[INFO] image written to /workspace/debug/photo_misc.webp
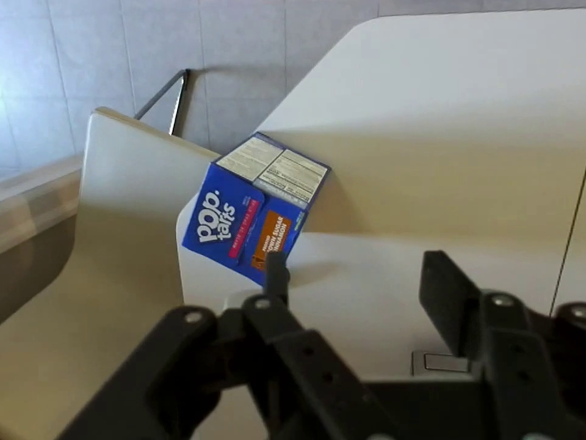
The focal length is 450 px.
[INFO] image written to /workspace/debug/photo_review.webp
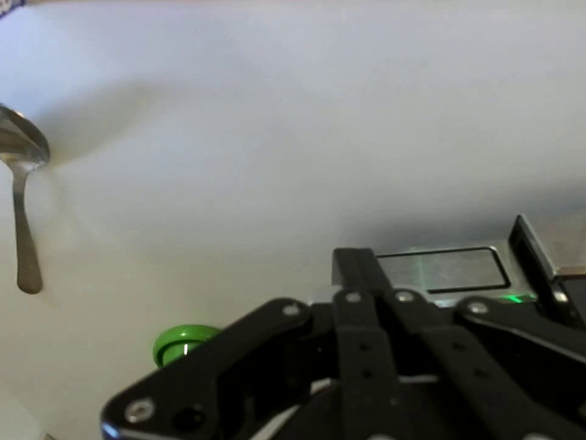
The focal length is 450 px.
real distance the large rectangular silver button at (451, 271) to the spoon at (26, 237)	26.1 centimetres
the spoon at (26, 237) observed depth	28.6 centimetres
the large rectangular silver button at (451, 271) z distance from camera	23.3 centimetres
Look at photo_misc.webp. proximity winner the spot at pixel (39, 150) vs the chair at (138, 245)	The chair at (138, 245)
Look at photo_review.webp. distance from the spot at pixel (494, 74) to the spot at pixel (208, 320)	25.2 centimetres
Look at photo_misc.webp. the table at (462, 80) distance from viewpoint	44.0 centimetres
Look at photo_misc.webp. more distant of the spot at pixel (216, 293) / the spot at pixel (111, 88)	The spot at pixel (111, 88)
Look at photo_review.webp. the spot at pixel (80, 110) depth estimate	22.7 centimetres
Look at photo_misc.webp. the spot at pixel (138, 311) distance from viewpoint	97.6 centimetres
